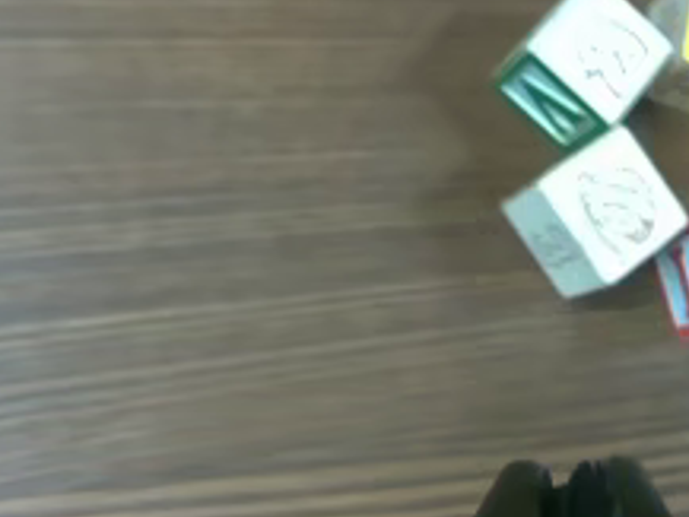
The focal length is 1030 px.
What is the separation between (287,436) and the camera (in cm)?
25.3

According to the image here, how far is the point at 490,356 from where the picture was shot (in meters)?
0.264

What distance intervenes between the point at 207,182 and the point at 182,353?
4.0 centimetres

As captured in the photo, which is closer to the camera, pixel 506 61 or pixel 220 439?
pixel 220 439

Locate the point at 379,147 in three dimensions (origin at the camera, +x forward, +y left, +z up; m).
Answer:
(0.267, -0.009, 0.028)

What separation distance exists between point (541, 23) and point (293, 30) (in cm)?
6.3

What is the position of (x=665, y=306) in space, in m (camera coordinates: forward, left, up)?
(0.275, -0.087, -0.014)

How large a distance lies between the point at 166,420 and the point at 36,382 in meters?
0.028

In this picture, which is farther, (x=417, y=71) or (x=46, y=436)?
(x=417, y=71)

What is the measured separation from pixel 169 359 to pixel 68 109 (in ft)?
0.205

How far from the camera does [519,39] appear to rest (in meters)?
0.279

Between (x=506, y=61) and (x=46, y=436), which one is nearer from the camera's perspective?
(x=46, y=436)

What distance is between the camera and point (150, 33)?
261 mm

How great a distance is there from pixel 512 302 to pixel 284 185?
65mm

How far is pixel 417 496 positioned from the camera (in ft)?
0.840

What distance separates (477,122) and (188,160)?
0.242 ft

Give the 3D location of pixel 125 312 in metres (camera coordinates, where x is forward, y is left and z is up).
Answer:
(0.251, 0.047, -0.011)

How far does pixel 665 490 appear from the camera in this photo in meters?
0.267

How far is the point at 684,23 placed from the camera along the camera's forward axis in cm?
25.8

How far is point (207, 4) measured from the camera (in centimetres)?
26.5

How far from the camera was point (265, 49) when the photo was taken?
0.266 metres
